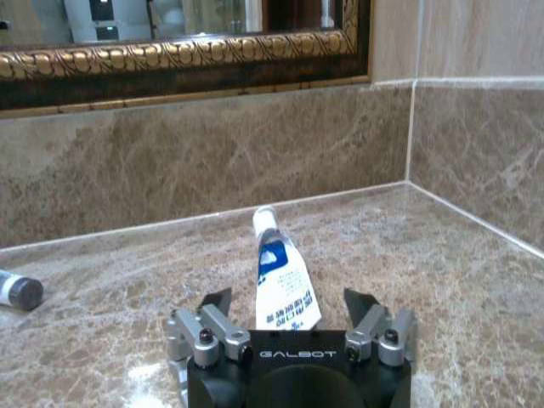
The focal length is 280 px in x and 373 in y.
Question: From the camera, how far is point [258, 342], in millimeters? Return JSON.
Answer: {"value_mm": 142}

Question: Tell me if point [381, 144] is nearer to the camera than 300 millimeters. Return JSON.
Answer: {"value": false}

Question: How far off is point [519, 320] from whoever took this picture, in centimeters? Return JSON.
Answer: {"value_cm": 21.1}

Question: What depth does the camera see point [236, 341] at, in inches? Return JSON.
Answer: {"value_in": 5.3}

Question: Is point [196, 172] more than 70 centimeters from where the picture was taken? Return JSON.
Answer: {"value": false}

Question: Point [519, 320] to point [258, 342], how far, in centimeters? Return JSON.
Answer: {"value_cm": 20.8}

